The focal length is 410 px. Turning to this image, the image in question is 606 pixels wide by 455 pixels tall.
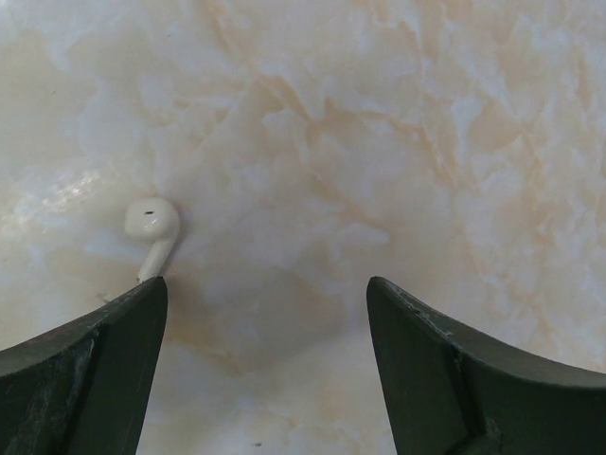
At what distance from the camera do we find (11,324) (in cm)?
13.6

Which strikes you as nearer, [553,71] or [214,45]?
[214,45]

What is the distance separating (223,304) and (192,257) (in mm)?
22

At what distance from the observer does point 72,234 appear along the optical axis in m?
0.14

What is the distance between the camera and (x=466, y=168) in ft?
0.59

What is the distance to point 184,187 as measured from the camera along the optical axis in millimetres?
147

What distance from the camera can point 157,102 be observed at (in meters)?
0.14

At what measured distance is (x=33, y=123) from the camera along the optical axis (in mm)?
130

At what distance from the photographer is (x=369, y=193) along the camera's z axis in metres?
0.17

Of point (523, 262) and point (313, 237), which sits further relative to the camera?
point (523, 262)

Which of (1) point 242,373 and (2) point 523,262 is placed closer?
(1) point 242,373

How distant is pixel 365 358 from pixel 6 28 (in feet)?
0.59

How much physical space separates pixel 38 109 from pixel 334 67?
0.348ft

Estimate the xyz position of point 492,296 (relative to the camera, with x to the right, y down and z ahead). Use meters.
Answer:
(0.087, 0.032, 0.194)

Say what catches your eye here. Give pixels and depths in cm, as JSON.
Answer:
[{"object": "white earbud", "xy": [151, 226], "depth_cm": 14.6}]

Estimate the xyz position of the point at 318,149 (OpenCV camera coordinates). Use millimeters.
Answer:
(6, -30, 160)

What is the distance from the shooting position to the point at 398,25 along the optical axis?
16.3 centimetres

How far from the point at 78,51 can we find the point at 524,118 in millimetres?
181
